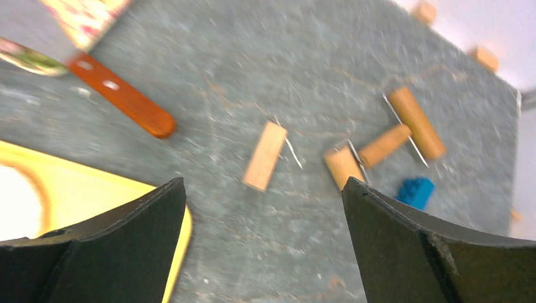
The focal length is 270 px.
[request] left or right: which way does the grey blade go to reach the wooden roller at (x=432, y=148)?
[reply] Right.
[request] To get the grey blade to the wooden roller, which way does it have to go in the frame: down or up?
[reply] Down.
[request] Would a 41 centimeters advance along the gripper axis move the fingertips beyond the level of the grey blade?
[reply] Yes.
